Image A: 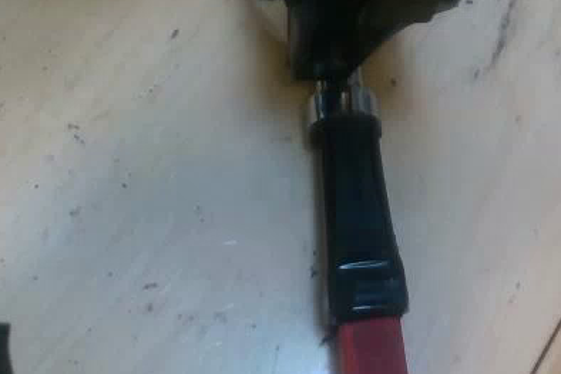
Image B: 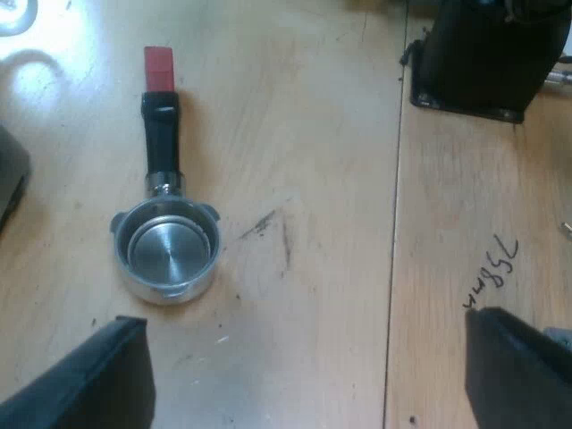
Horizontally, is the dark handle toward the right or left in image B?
Left.
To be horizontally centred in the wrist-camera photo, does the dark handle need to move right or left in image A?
Left.
